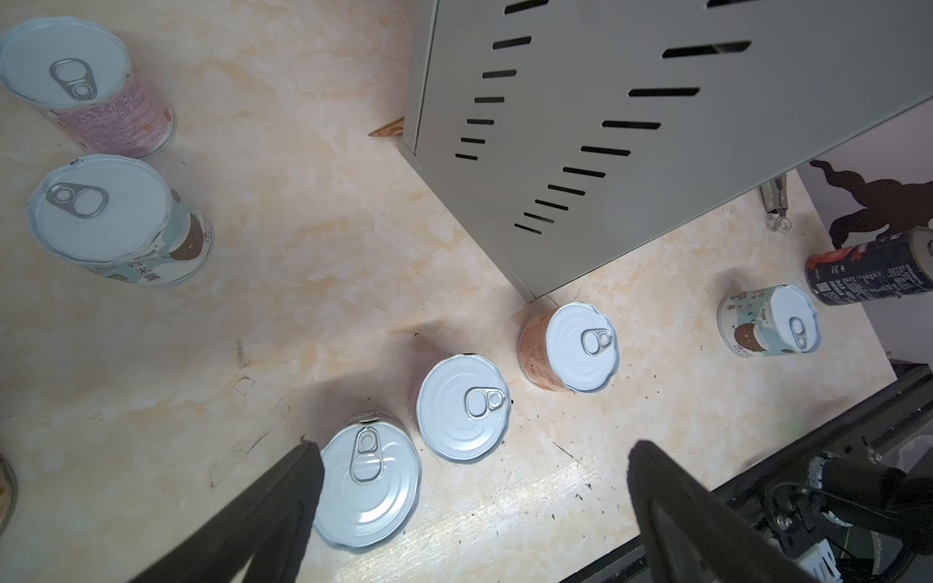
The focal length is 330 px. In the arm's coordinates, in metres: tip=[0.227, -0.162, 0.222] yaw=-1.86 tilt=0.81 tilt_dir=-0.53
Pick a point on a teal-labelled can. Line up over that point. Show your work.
Teal-labelled can: at (151, 253)
Going straight down, the gripper lands at: (417, 421)
Error right in the picture: about -0.188 m
Error up in the picture: about 0.107 m
Picture right, in the arm's axes = (cos(yaw), sin(yaw)) = (cos(-1.86), sin(-1.86)) = (-0.285, -0.958)
Picture up, in the arm's axes = (-sin(yaw), cos(yaw)) = (0.958, -0.285)
Move = error right * picture right + error up * picture up = -0.188 * (-0.285, -0.958) + 0.107 * (0.958, -0.285) = (0.156, 0.150) m
Goal = tip + move = (0.227, -0.162) + (0.156, 0.150) = (0.383, -0.012) m
Distance to move = sqrt(0.156^2 + 0.150^2) = 0.216 m
Lined up before the move (within 0.02 m)? 0.216 >= 0.02, so no
